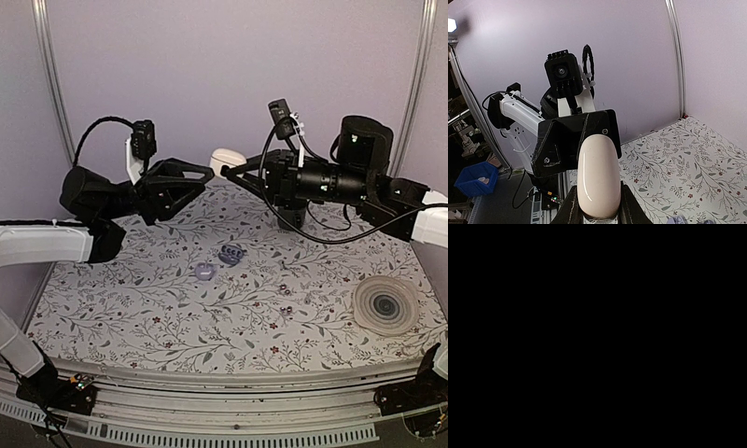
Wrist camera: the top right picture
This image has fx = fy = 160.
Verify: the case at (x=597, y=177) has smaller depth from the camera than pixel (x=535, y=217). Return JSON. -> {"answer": true}
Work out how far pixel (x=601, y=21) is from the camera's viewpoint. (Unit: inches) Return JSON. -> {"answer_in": 23.1}
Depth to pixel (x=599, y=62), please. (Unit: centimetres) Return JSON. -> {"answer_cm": 65.3}
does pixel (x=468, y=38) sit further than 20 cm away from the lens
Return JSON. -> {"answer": true}
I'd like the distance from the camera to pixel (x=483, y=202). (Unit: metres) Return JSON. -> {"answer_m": 0.555}
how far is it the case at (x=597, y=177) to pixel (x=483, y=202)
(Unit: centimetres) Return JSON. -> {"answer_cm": 85.9}
